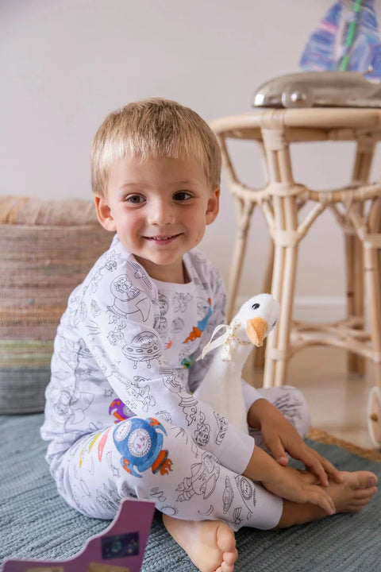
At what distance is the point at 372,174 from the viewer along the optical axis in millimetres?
1769

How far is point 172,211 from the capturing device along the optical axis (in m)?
0.73

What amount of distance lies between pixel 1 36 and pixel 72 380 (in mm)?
990

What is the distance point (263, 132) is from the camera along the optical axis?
41.4 inches

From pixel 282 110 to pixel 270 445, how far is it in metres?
0.54

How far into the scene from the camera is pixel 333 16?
1.42 meters

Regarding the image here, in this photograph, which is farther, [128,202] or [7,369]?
[7,369]

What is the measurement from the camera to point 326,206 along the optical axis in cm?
108

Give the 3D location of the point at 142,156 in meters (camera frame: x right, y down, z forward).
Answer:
(-0.06, -0.15, 0.71)

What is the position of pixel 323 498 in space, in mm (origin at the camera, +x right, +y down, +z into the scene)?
(166, 266, 755)

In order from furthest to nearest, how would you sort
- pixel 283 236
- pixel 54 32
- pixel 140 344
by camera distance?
pixel 54 32
pixel 283 236
pixel 140 344

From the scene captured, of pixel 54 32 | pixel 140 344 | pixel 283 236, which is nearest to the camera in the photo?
pixel 140 344

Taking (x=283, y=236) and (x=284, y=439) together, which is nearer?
(x=284, y=439)

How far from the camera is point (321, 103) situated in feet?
3.49

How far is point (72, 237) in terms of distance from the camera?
1122mm

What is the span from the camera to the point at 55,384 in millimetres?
854

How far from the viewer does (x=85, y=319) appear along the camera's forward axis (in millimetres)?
773

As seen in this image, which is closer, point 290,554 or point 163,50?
point 290,554

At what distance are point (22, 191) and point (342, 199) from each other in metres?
0.84

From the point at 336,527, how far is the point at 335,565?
0.29 feet

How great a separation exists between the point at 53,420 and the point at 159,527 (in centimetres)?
21

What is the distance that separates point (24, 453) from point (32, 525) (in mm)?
232

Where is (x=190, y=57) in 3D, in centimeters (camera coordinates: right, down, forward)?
(0, -59, 156)
